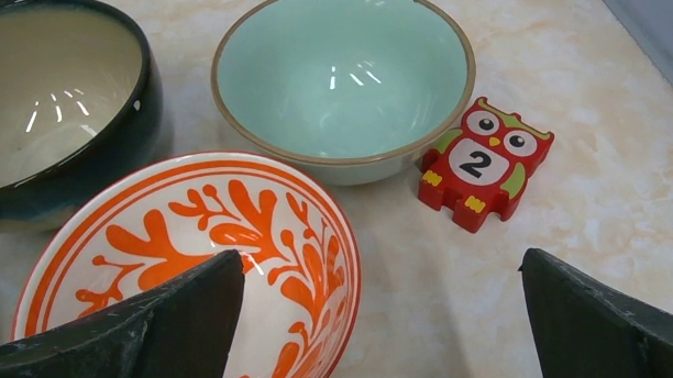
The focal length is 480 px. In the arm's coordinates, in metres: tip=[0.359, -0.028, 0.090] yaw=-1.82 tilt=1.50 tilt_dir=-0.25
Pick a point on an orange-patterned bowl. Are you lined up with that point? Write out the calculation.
Orange-patterned bowl: at (183, 246)
Spot straight below the gripper: (387, 343)
Error right in the image ≈ -0.089 m
Error up in the image ≈ 0.032 m
Image right, in the arm's axes = (cos(yaw), sin(yaw)) = (cos(-1.82), sin(-1.82)) = (-0.247, -0.969)
Image up, in the arm's axes = (-sin(yaw), cos(yaw)) = (0.969, -0.247)
Move = error right * image right + error up * image up = -0.089 * (-0.247, -0.969) + 0.032 * (0.969, -0.247) = (0.053, 0.078) m
Goal = tip + move = (0.359, -0.028) + (0.053, 0.078) = (0.412, 0.050) m
Distance to move = sqrt(0.053^2 + 0.078^2) = 0.094 m
Lined up (within 0.02 m)? 0.094 >= 0.02, so no
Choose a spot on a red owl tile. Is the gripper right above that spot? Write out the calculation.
Red owl tile: at (485, 160)
Spot straight below the gripper: (387, 343)
Error right in the image ≈ 0.050 m
Error up in the image ≈ 0.087 m
Image right, in the arm's axes = (cos(yaw), sin(yaw)) = (cos(-1.82), sin(-1.82)) = (-0.247, -0.969)
Image up, in the arm's axes = (-sin(yaw), cos(yaw)) = (0.969, -0.247)
Move = error right * image right + error up * image up = 0.050 * (-0.247, -0.969) + 0.087 * (0.969, -0.247) = (0.072, -0.070) m
Goal = tip + move = (0.359, -0.028) + (0.072, -0.070) = (0.431, -0.098) m
Distance to move = sqrt(0.072^2 + (-0.070)^2) = 0.100 m
Lined up (within 0.02 m)? 0.100 >= 0.02, so no
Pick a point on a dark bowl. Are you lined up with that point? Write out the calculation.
Dark bowl: at (30, 104)
Spot straight below the gripper: (387, 343)
Error right in the image ≈ -0.189 m
Error up in the image ≈ 0.114 m
Image right, in the arm's axes = (cos(yaw), sin(yaw)) = (cos(-1.82), sin(-1.82)) = (-0.247, -0.969)
Image up, in the arm's axes = (-sin(yaw), cos(yaw)) = (0.969, -0.247)
Move = error right * image right + error up * image up = -0.189 * (-0.247, -0.969) + 0.114 * (0.969, -0.247) = (0.157, 0.155) m
Goal = tip + move = (0.359, -0.028) + (0.157, 0.155) = (0.516, 0.127) m
Distance to move = sqrt(0.157^2 + 0.155^2) = 0.221 m
Lined up (within 0.02 m)? 0.221 >= 0.02, so no
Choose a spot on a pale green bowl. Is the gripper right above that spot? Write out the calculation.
Pale green bowl: at (342, 71)
Spot straight below the gripper: (387, 343)
Error right in the image ≈ -0.024 m
Error up in the image ≈ 0.132 m
Image right, in the arm's axes = (cos(yaw), sin(yaw)) = (cos(-1.82), sin(-1.82)) = (-0.247, -0.969)
Image up, in the arm's axes = (-sin(yaw), cos(yaw)) = (0.969, -0.247)
Move = error right * image right + error up * image up = -0.024 * (-0.247, -0.969) + 0.132 * (0.969, -0.247) = (0.134, -0.009) m
Goal = tip + move = (0.359, -0.028) + (0.134, -0.009) = (0.493, -0.037) m
Distance to move = sqrt(0.134^2 + (-0.009)^2) = 0.134 m
Lined up (within 0.02 m)? 0.134 >= 0.02, so no
